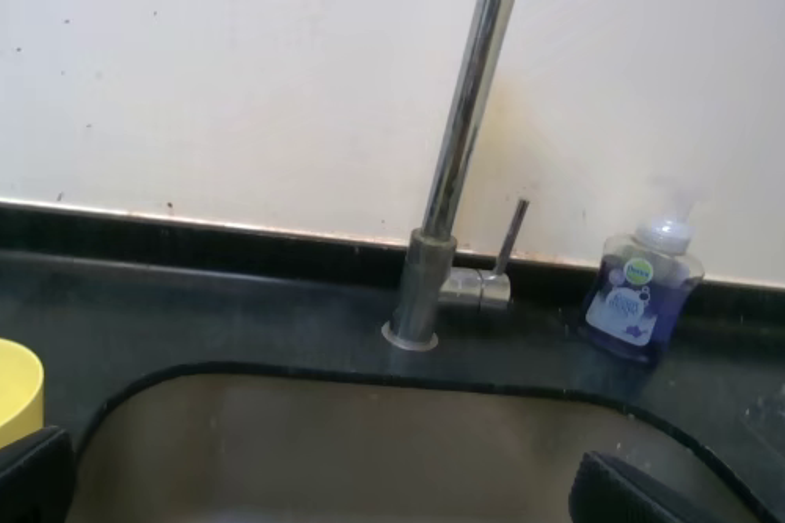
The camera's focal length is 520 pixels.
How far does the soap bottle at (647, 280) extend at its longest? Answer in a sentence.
I'd put the soap bottle at (647, 280) at 128 mm.
